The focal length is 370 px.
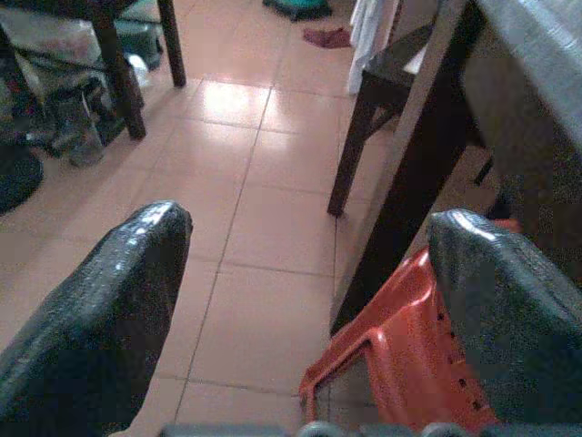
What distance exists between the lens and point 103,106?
116.7cm

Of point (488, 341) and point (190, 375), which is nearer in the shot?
point (488, 341)

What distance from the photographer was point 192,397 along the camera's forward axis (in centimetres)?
73.3

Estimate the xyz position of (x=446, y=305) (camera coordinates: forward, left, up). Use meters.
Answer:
(0.094, -0.040, -0.024)

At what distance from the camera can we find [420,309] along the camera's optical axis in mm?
349

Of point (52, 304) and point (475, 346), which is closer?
point (52, 304)

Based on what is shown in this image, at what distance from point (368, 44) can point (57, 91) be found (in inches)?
38.37

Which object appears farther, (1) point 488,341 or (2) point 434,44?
(2) point 434,44

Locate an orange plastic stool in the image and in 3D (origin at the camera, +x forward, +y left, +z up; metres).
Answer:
(401,364), at (0.345, -0.106, -0.142)

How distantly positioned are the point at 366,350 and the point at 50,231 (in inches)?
34.87

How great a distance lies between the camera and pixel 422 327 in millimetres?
340

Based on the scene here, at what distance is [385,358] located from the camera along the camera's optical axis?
1.191ft

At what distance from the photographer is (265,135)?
127.4 centimetres

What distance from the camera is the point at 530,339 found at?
0.211ft

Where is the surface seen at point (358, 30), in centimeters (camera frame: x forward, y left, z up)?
(132.0, -25.2, 65.6)

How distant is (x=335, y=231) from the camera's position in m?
1.019

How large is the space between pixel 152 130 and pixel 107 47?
30.9 cm

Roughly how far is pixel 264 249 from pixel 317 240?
147 millimetres
